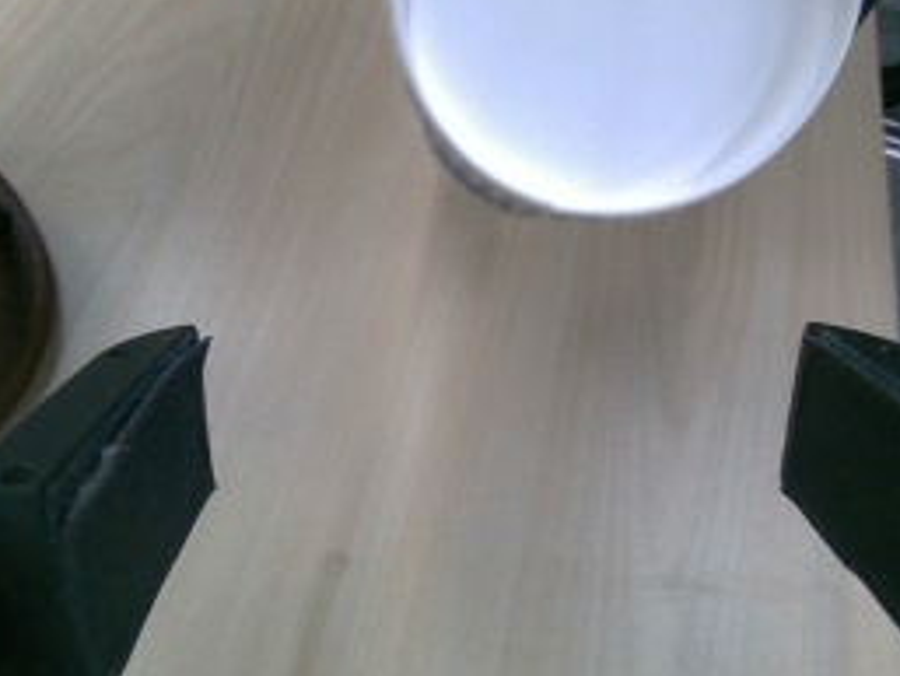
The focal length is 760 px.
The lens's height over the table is 18.2 cm.
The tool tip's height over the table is 8.2 cm.
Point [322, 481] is 0.0 cm above the table.
